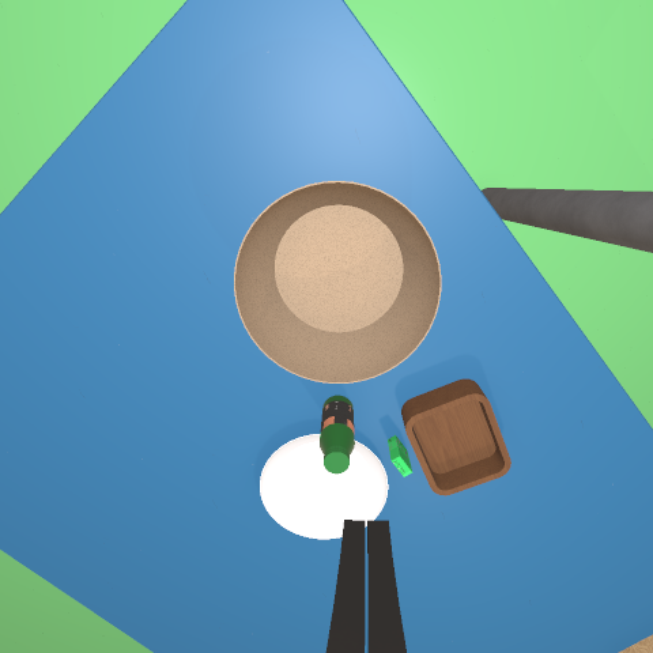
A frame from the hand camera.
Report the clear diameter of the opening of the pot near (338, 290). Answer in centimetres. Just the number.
21.4
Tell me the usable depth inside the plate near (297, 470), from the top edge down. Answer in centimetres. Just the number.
1.6
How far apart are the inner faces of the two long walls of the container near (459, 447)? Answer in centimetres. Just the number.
10.0
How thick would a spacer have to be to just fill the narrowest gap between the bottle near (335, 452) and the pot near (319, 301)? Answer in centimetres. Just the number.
7.0
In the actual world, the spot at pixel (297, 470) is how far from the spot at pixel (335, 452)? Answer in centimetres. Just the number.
17.7
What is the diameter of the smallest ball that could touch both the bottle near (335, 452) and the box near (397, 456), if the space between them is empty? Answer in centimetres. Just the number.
6.6
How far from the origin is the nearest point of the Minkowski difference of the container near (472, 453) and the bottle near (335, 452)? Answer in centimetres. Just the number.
6.9
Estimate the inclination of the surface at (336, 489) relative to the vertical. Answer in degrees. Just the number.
90
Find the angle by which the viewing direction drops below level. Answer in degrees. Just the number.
71
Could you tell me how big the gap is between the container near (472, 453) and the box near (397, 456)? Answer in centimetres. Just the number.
1.3
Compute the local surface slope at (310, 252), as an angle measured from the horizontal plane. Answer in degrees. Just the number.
0
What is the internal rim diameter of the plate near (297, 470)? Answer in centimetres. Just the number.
18.8
